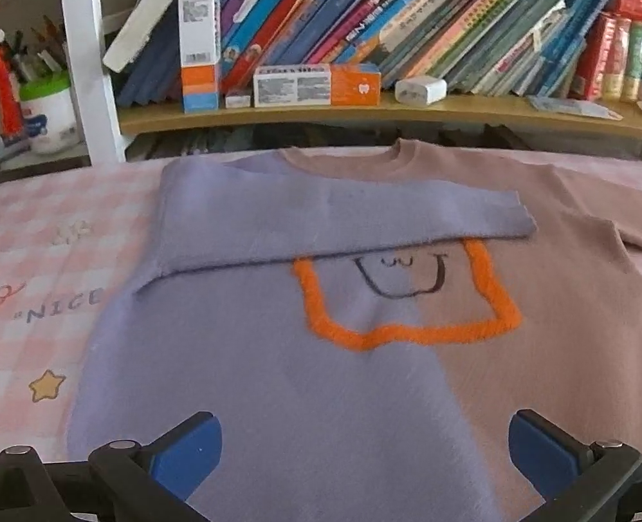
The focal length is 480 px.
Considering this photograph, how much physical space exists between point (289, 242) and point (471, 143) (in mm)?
498

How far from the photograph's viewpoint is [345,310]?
0.920ft

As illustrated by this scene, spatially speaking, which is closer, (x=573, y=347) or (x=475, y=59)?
(x=573, y=347)

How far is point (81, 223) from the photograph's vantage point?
402mm

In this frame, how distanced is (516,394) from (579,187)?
11.25 inches

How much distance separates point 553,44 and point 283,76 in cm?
35.2

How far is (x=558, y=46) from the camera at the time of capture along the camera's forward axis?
1.749ft

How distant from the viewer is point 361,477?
0.191 meters

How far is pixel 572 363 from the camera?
0.238 m

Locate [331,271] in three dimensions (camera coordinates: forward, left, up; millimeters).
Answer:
(312, -7, -7)

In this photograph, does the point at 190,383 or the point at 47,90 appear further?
the point at 47,90

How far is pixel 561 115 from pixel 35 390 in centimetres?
60.5

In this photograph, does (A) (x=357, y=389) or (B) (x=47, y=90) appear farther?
(B) (x=47, y=90)

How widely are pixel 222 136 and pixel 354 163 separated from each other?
0.244m

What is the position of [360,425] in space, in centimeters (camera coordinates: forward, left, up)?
(21.4, -1.8, -7.6)

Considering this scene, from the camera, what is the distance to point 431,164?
44.8cm

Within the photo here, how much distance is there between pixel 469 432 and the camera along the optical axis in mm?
206

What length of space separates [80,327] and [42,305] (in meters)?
0.051

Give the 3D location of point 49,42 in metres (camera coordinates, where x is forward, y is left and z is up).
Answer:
(0.585, 0.412, 0.332)

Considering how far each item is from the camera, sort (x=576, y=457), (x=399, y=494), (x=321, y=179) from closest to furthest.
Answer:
(x=576, y=457)
(x=399, y=494)
(x=321, y=179)

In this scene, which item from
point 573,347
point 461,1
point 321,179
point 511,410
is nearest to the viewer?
point 511,410

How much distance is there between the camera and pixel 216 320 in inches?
10.89

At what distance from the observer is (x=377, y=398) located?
0.226 m
